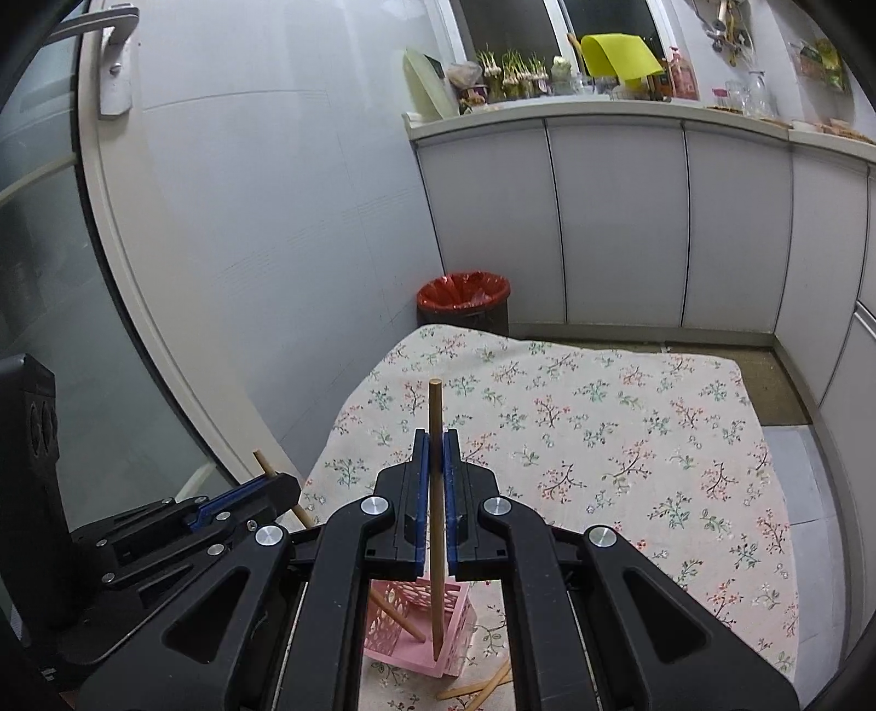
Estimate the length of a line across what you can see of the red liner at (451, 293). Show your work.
Actual span ≈ 25.8 cm
Edges: (417, 296), (509, 289)
Span in pixels = √((509 - 417)² + (296 - 289)²) = 92 px
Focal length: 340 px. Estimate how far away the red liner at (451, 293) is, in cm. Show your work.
Distance = focal length × actual span / span in pixels = 340 × 25.8 / 92 = 95.3 cm
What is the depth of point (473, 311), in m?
0.818
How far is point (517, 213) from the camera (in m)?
0.902
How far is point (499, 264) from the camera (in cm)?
101.8
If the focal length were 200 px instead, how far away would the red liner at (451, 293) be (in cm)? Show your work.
Distance = focal length × actual span / span in pixels = 200 × 25.8 / 92 = 56.1 cm
